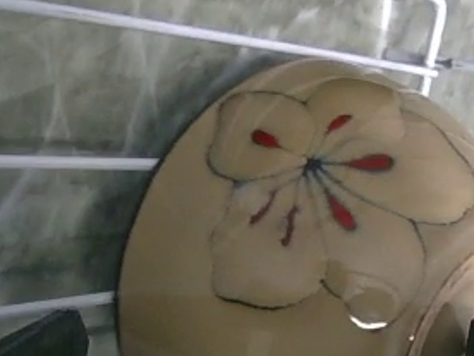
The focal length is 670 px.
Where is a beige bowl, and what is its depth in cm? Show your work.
Position in the image: (327, 233)
Endpoints: (152, 182), (461, 355)
Size in the image = √((461 − 152)² + (355 − 182)²) = 354 px
True size ≈ 7.8 cm
Depth = focal length × true size ÷ size in the image = 670 × 7.8 ÷ 354 = 14.8 cm
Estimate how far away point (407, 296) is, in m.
0.133
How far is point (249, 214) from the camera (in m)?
0.142
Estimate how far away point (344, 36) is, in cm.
20.4
